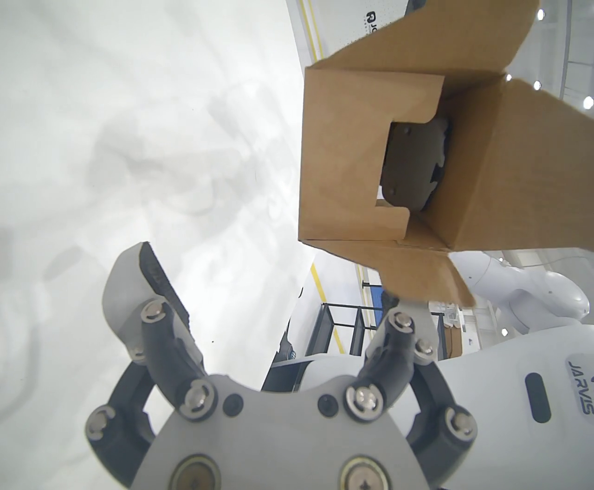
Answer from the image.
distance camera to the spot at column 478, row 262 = 0.45 meters.
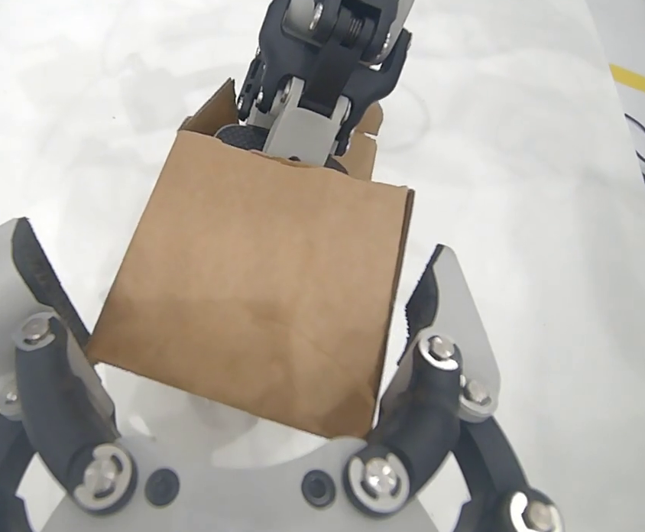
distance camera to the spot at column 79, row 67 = 0.20 meters.
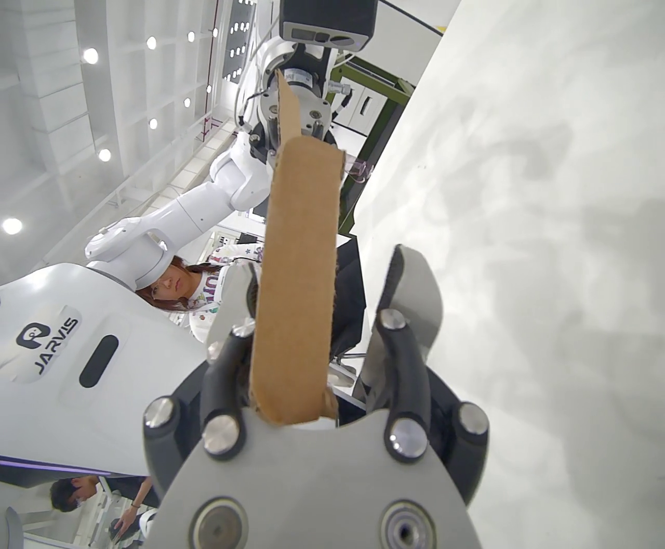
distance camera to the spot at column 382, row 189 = 0.56 meters.
